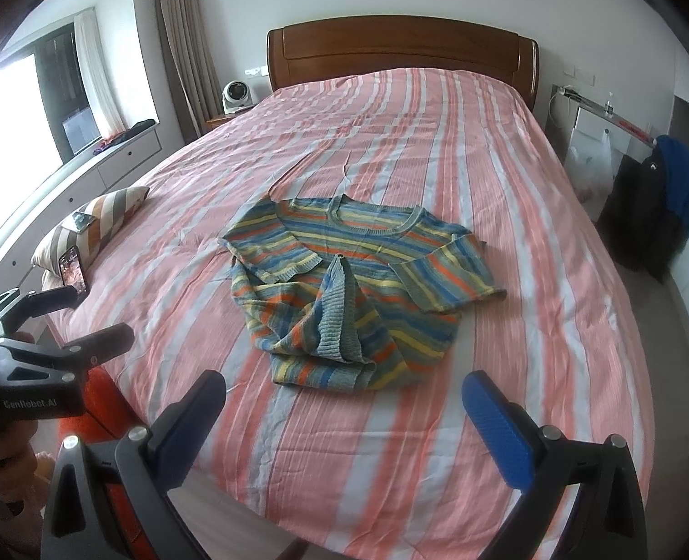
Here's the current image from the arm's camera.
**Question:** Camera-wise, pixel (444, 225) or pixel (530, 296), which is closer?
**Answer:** pixel (530, 296)

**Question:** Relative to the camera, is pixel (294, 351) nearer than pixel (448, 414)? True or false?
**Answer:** false

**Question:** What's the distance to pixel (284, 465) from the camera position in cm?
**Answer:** 24 cm

